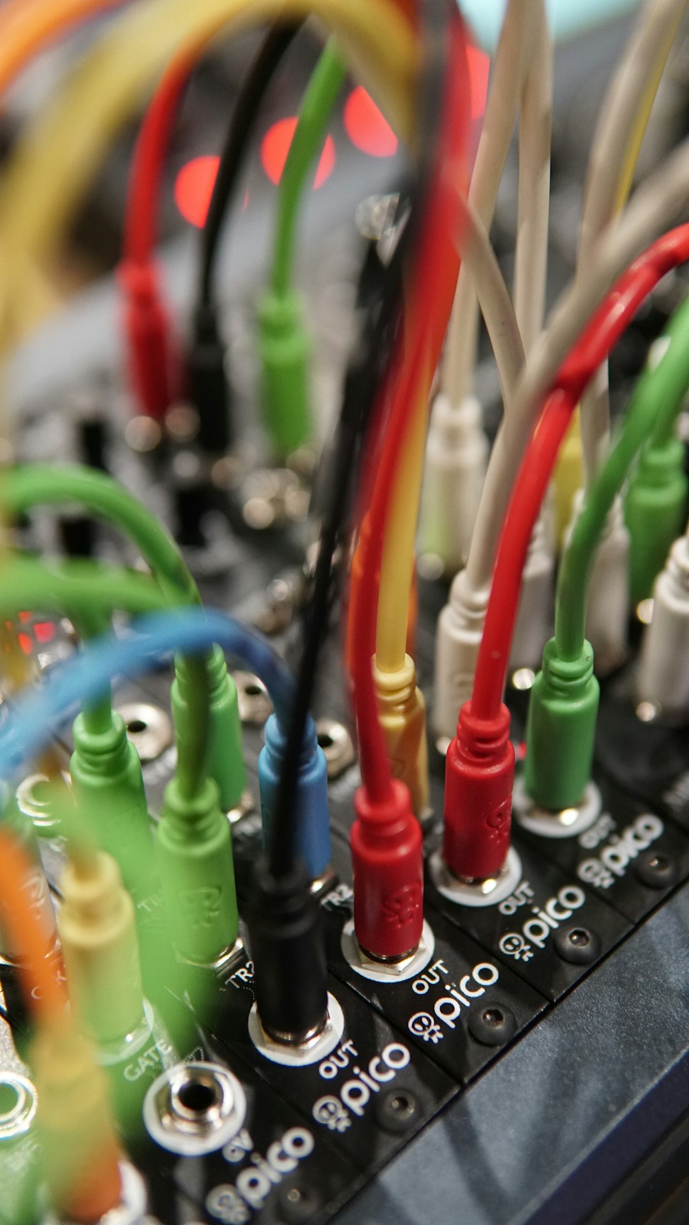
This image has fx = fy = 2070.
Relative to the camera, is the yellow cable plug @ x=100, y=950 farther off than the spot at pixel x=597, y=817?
no
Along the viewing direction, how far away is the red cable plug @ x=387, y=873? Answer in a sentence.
The camera is 9.7 inches from the red cable plug @ x=387, y=873.
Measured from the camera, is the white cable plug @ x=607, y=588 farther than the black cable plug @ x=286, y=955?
yes
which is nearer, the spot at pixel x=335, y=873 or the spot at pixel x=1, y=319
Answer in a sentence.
It looks like the spot at pixel x=1, y=319 is nearer.
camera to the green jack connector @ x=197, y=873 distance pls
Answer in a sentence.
Its depth is about 9.6 inches.
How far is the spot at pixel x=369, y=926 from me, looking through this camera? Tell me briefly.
9.9 inches from the camera.
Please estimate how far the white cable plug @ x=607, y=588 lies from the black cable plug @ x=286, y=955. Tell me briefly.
approx 3.1 inches
